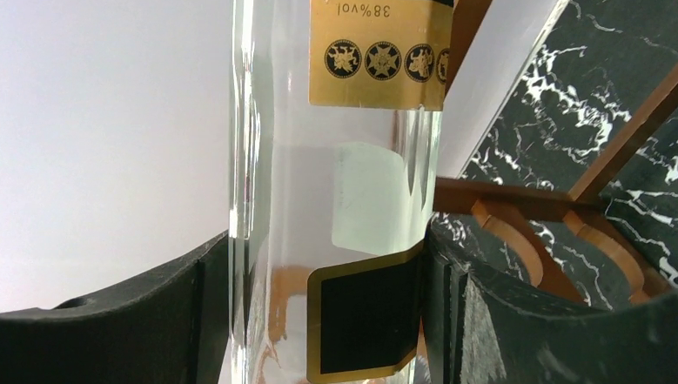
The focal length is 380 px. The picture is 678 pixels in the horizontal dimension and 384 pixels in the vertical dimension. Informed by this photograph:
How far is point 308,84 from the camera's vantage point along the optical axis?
4.00 inches

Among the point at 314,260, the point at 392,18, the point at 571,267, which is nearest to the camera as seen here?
the point at 392,18

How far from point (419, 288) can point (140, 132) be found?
0.514 meters

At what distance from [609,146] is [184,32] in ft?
1.503

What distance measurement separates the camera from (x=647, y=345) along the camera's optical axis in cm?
3.7

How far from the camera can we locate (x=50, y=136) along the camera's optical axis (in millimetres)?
518

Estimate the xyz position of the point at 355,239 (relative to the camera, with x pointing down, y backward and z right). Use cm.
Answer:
(1.4, -11.5, 0.5)

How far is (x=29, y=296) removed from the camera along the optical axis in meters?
0.723

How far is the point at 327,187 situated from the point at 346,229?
0.56 inches

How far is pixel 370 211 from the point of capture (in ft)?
0.368

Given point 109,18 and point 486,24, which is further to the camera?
point 486,24

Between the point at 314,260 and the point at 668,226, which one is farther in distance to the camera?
the point at 668,226

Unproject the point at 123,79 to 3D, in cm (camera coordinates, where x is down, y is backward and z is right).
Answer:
(-14.0, -47.4, -26.8)

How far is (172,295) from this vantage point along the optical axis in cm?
8.4

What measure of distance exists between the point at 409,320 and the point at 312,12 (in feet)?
0.311

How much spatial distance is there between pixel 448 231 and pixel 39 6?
1.991 feet

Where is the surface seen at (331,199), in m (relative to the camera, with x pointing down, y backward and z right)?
(0.002, -0.112, -0.002)

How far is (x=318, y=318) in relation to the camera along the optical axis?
117mm

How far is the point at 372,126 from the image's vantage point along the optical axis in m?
0.104

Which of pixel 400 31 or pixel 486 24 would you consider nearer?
pixel 400 31

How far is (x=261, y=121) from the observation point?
0.355 ft

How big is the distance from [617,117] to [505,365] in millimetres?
400

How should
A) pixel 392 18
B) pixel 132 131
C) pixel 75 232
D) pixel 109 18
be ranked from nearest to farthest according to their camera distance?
pixel 392 18 → pixel 109 18 → pixel 132 131 → pixel 75 232
